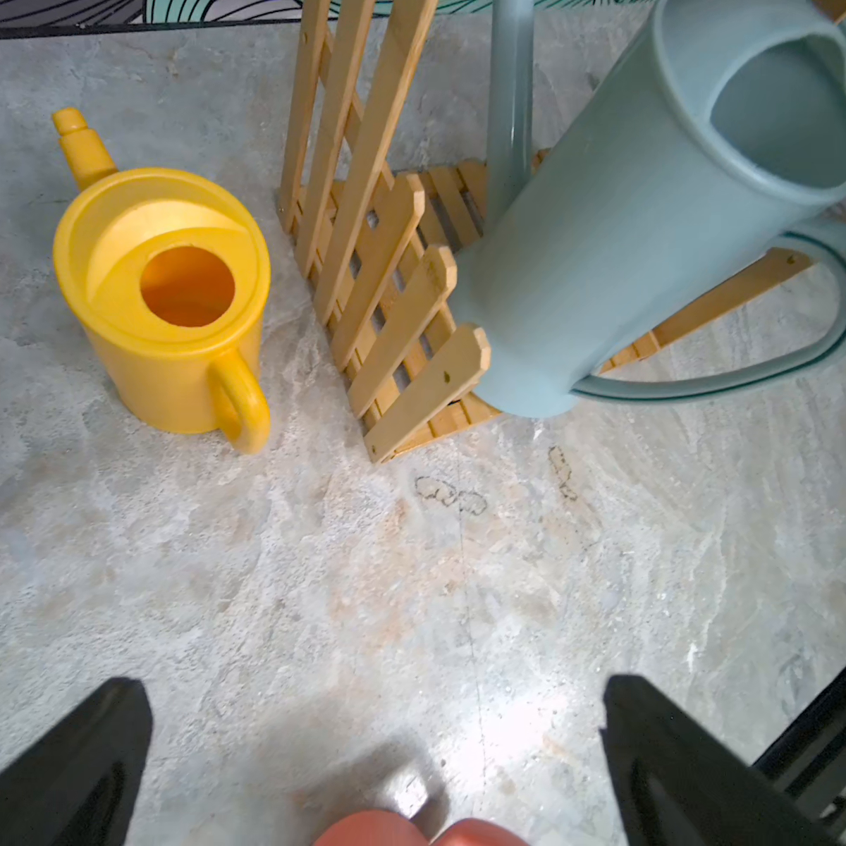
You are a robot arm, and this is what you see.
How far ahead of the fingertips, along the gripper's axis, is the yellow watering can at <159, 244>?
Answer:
I'd say 173 millimetres.
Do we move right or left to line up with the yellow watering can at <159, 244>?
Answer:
Going by the photo, left.
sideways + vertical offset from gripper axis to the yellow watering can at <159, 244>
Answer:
Shift 101 millimetres to the left and 60 millimetres up.
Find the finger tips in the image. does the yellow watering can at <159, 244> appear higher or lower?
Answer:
In the image, the yellow watering can at <159, 244> appears higher than the finger tips.
